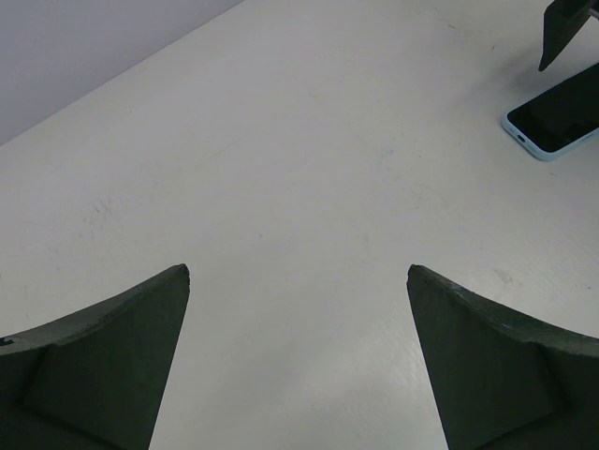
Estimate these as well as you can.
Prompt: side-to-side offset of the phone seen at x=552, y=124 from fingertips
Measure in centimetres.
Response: About 27.8 cm to the right, I think.

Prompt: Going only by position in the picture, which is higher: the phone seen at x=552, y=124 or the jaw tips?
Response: In the picture, the phone seen at x=552, y=124 appears higher than the jaw tips.

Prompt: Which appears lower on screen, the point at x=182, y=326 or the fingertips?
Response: In the photo, the point at x=182, y=326 appears lower than the fingertips.

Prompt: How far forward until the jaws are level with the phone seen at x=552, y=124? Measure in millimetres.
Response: 264 mm forward.

